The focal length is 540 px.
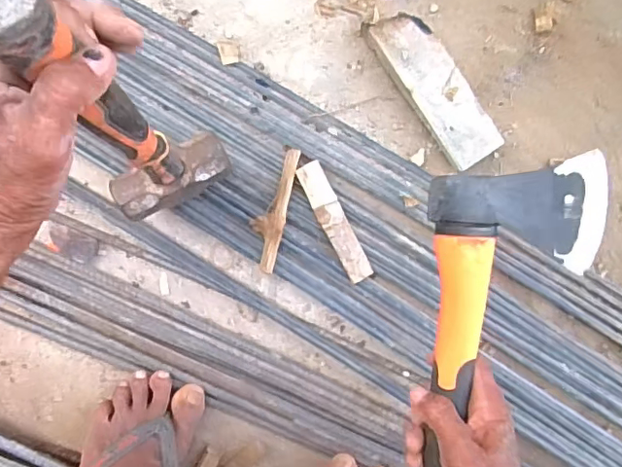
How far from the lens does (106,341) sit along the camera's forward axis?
1.880ft

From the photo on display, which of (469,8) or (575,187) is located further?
(469,8)

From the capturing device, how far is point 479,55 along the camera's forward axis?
24.36 inches

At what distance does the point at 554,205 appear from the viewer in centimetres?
40.0

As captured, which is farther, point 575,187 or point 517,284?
point 517,284

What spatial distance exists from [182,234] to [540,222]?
1.208 feet

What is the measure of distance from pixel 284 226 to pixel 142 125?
0.218m

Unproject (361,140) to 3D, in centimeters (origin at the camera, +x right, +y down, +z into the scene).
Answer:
(5.6, -10.4, 60.7)

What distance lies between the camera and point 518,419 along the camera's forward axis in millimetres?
592

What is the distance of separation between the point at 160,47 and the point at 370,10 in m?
0.236

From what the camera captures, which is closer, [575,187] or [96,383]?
[575,187]

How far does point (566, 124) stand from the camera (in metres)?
0.621

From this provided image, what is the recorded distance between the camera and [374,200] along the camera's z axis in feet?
1.990

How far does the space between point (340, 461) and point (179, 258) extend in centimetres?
27.8

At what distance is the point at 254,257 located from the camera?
59.2cm

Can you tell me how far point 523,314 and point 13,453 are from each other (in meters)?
0.557

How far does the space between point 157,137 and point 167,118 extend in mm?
157

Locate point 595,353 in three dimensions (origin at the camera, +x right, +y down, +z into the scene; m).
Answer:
(0.331, 0.140, 0.619)

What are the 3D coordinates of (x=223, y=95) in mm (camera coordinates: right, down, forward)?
(-95, -149, 591)

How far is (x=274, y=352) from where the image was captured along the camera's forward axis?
584mm

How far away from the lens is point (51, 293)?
56.6cm
